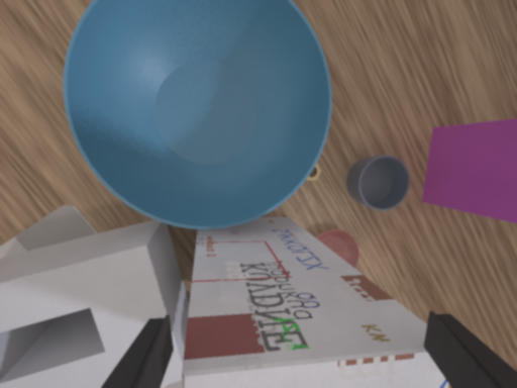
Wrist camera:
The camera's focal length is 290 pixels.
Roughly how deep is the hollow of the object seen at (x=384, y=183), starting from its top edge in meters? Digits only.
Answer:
0.02
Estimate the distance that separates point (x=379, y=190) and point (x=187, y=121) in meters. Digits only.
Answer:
0.19
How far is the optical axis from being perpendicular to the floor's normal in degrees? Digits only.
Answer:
77
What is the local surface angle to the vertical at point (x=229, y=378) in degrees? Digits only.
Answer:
90
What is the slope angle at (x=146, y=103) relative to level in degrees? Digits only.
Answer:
35
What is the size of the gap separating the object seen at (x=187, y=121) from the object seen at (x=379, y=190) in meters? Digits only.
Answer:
0.06
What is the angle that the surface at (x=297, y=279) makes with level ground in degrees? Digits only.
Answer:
90
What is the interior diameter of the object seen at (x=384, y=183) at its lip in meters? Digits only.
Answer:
0.05
